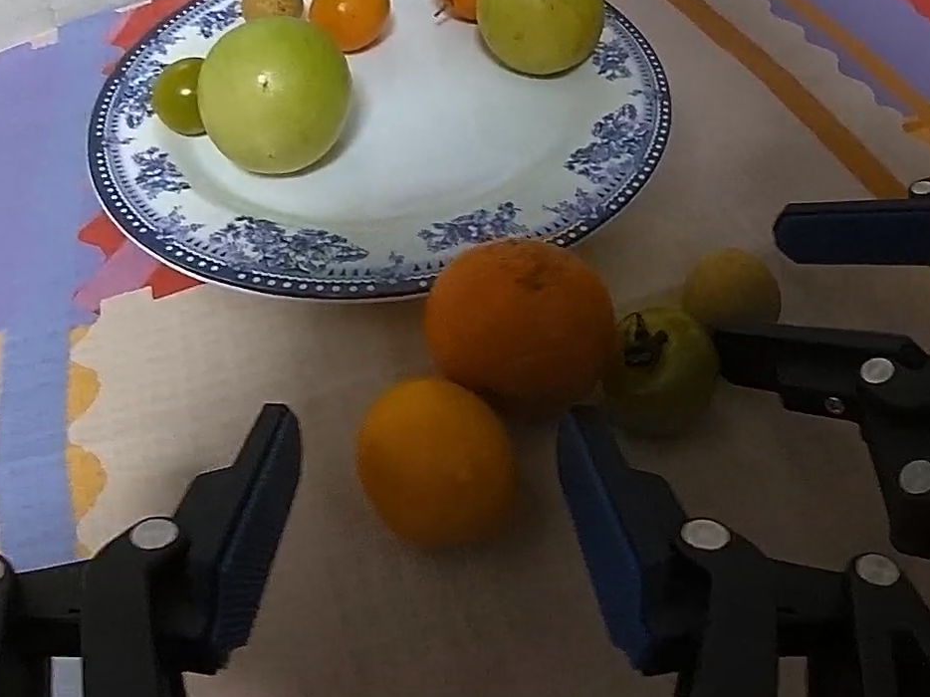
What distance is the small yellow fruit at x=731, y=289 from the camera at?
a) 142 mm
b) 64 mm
a
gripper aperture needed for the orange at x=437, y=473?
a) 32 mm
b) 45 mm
a
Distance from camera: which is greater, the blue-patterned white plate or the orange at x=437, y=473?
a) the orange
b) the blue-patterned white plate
b
